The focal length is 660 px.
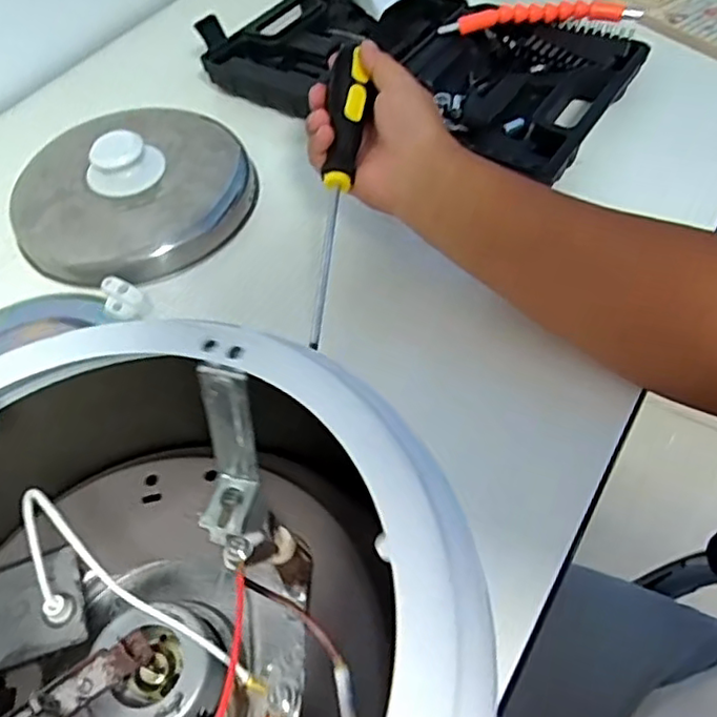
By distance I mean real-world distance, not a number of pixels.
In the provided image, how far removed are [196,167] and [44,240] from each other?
4.79 inches

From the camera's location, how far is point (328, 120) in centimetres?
41.9

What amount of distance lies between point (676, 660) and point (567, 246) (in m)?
0.311

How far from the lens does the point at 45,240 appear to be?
0.468 meters

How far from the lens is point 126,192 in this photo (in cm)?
49.5

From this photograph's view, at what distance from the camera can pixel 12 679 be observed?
21.5 cm

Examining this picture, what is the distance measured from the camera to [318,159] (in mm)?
433

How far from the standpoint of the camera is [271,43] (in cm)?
61.8

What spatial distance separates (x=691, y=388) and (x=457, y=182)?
173mm

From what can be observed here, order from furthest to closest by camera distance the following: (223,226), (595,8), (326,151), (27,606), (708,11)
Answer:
(708,11) → (595,8) → (223,226) → (326,151) → (27,606)

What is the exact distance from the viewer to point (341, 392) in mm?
196

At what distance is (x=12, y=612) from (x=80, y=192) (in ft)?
1.153

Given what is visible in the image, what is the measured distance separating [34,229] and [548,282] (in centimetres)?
36.2

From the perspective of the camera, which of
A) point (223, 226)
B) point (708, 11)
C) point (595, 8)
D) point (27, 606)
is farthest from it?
point (708, 11)

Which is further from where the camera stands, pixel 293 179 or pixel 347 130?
pixel 293 179

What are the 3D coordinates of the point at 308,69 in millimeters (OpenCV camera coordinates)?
(-47, -268, 605)

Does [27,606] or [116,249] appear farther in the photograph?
[116,249]

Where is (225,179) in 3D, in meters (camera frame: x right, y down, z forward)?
(-0.101, -0.136, 0.496)

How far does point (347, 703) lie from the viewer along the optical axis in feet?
0.578

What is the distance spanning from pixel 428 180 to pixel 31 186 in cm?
30.6

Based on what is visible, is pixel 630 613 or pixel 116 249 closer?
pixel 116 249

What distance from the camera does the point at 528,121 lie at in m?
0.533

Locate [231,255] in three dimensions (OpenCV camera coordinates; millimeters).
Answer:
(-95, -77, 494)
